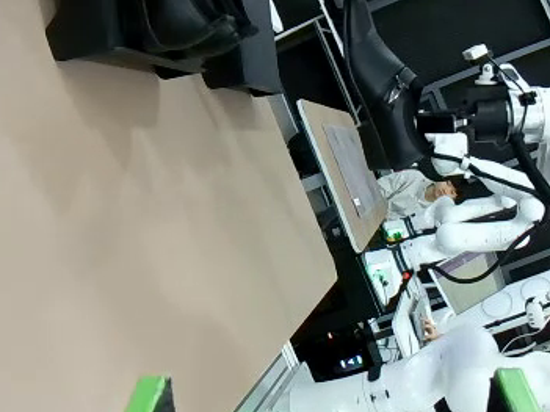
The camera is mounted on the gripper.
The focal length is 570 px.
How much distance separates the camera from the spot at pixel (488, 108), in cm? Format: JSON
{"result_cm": 80.1}
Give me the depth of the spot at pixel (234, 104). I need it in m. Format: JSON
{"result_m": 0.957}
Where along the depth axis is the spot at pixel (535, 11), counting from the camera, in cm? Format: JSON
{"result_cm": 428.2}
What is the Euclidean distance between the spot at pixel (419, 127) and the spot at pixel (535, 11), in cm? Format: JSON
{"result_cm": 427.5}
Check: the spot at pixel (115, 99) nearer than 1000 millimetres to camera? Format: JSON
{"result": true}
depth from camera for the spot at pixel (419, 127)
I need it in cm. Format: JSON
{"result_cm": 81.9}
